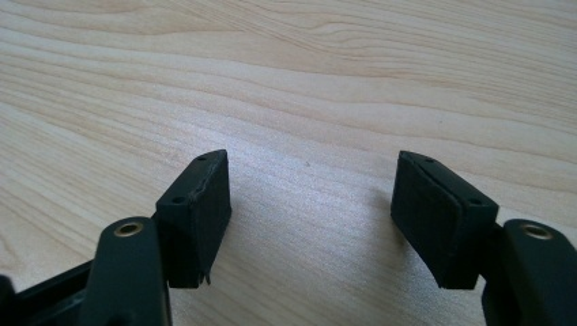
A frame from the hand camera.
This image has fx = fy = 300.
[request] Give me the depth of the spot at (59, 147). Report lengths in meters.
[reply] 0.118
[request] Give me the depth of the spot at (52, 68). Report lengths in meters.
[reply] 0.139
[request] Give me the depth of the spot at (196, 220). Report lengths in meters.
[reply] 0.063
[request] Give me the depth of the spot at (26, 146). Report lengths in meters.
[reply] 0.118
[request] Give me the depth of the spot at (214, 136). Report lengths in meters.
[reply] 0.121
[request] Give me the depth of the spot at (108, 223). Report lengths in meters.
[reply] 0.103
